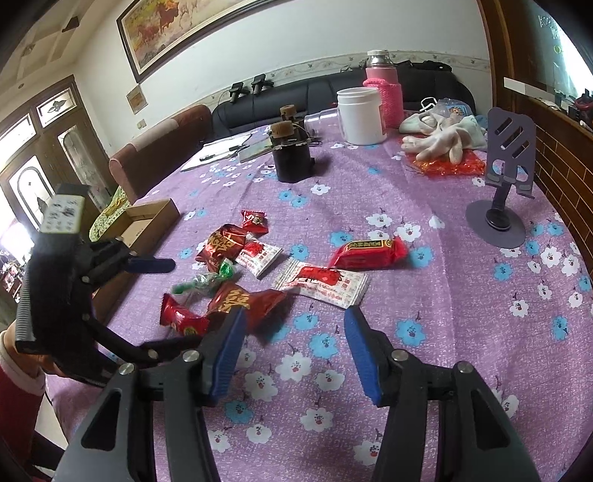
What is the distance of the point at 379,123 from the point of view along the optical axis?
0.370m

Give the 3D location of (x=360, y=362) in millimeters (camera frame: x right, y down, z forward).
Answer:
(26, 49, 82)

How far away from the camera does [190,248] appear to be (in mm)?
299

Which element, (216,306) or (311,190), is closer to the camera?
(216,306)

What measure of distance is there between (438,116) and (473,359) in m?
0.395

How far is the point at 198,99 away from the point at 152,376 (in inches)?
89.05

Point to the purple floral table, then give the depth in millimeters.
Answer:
(465, 316), 134 millimeters

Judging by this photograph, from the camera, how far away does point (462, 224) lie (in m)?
0.200

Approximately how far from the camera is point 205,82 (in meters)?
1.548

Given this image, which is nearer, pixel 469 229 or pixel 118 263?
pixel 118 263

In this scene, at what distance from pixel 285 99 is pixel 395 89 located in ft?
3.790

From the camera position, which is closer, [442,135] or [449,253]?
[449,253]

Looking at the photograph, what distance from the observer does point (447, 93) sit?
3.121 ft

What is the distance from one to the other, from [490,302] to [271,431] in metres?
0.193

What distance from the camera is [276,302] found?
7.28 inches

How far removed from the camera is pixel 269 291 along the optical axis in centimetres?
19.1

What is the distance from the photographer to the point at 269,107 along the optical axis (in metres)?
1.363

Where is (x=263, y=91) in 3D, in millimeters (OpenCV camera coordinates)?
(-239, -1085, 1403)
